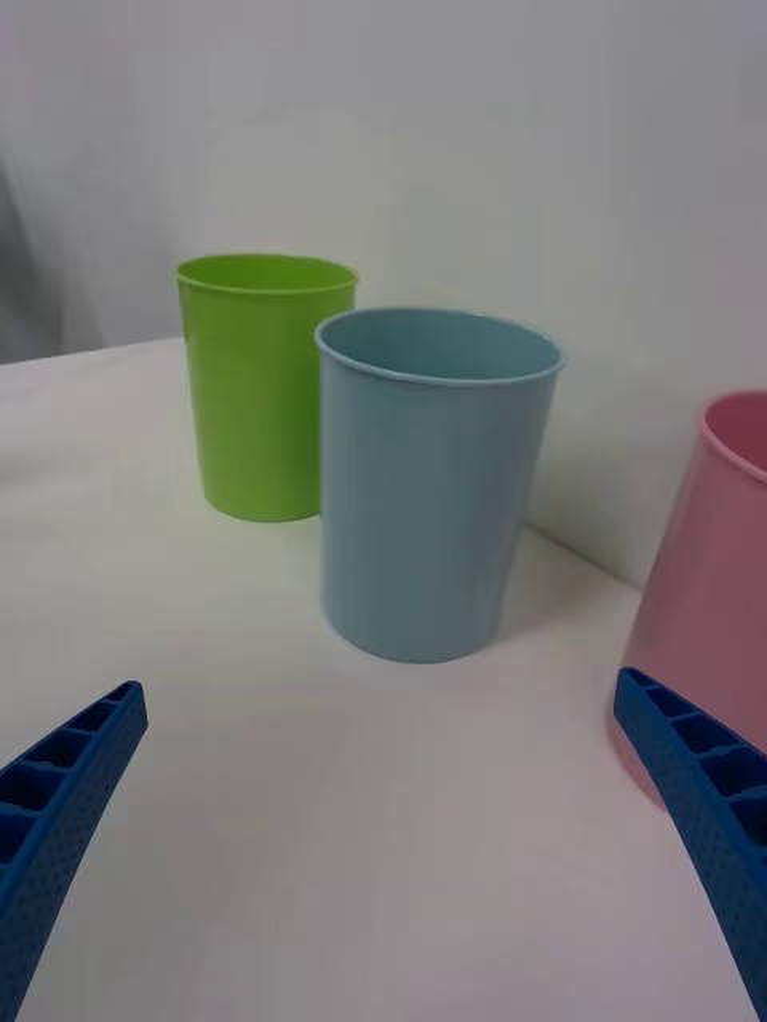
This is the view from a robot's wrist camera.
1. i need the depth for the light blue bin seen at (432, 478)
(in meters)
The depth is 0.385 m.
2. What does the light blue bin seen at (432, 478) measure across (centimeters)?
14.4 cm, roughly.
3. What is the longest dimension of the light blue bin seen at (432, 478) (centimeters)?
I'd put the light blue bin seen at (432, 478) at 26.9 cm.
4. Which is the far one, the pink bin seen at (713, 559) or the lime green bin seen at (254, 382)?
The lime green bin, I'd say.
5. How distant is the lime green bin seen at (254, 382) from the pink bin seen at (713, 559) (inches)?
Around 15.0 in, point to point.
